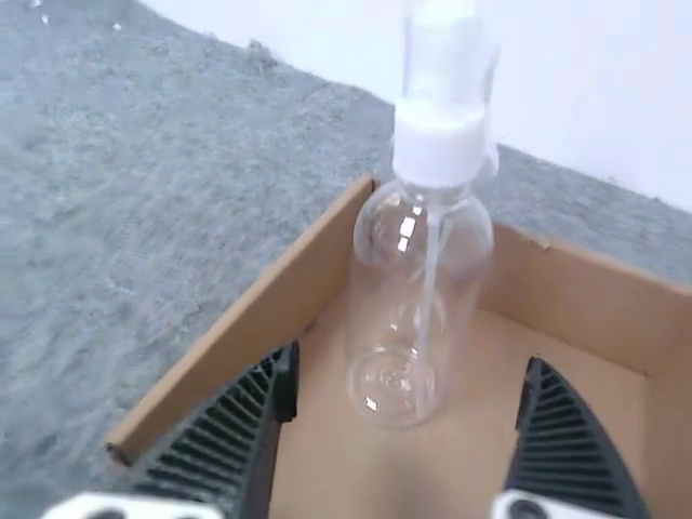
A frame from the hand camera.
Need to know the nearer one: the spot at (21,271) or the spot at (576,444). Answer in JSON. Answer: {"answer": "spot at (576,444)"}
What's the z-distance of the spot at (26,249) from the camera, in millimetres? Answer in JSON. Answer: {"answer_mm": 259}
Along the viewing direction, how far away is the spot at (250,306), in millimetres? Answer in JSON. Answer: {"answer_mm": 198}
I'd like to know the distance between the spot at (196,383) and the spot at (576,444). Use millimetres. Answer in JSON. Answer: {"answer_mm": 135}
